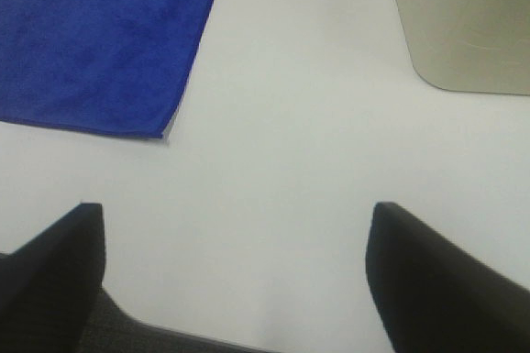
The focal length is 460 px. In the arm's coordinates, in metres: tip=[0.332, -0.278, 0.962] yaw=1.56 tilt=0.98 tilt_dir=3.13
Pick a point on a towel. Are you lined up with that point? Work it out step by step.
Towel: at (72, 15)
Where the gripper would land, going straight down: below the image
Gap right in the image ≈ -0.147 m
Gap up in the image ≈ 0.289 m
Image right, in the arm's axes = (cos(yaw), sin(yaw)) = (cos(1.56), sin(1.56)) = (0.011, 1.000)
Image up, in the arm's axes = (-sin(yaw), cos(yaw)) = (-1.000, 0.011)
Move = gap right · image right + gap up · image up = -0.147 · (0.011, 1.000) + 0.289 · (-1.000, 0.011) = (-0.291, -0.144) m
New position = tip + move = (0.332, -0.278) + (-0.291, -0.144) = (0.041, -0.422) m
Length of the move = √((-0.291)² + (-0.144)²) = 0.325 m
Lined up (within 0.02 m)? 0.325 ≥ 0.02, so no
